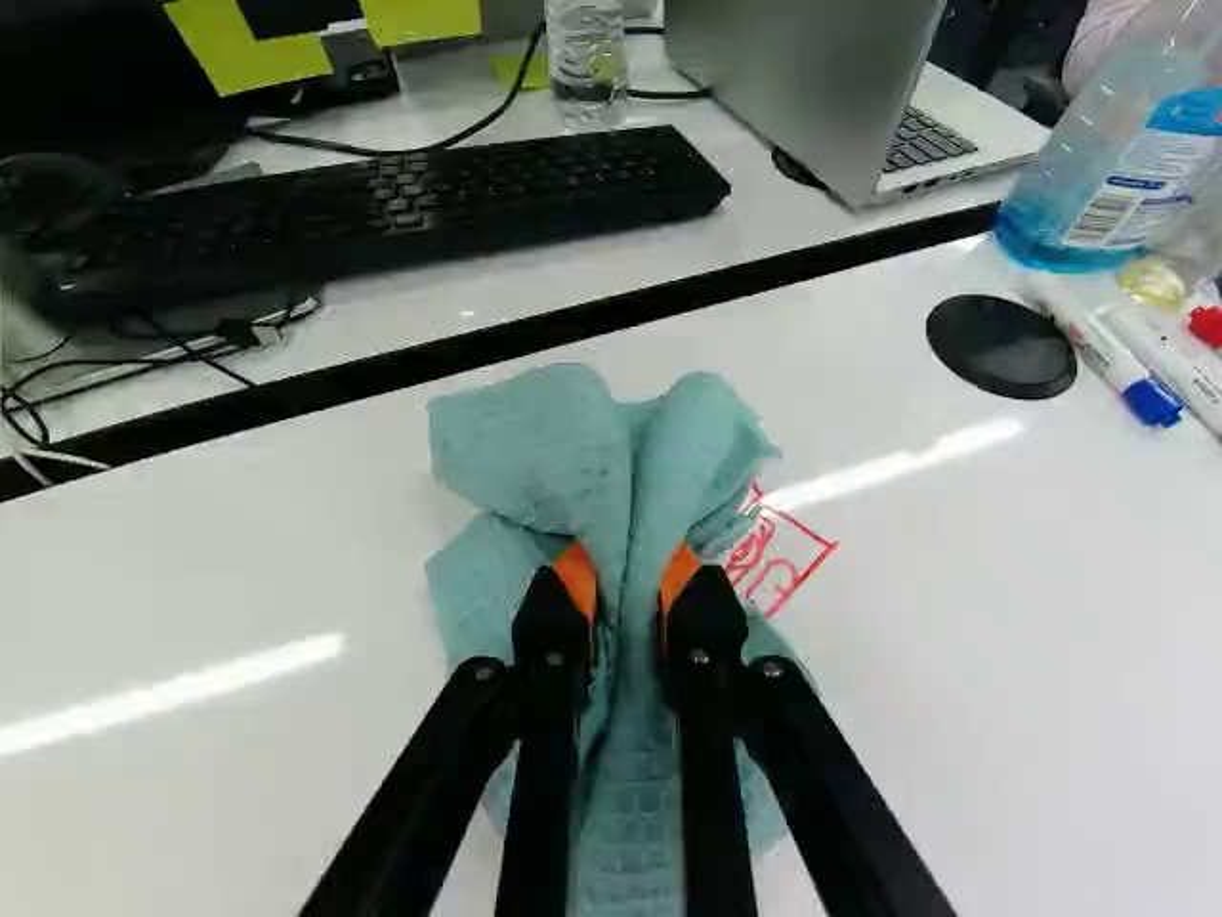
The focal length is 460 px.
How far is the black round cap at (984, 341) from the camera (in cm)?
26.7
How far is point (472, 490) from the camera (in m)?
0.192
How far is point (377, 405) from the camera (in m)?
0.264
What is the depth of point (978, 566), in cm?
21.6
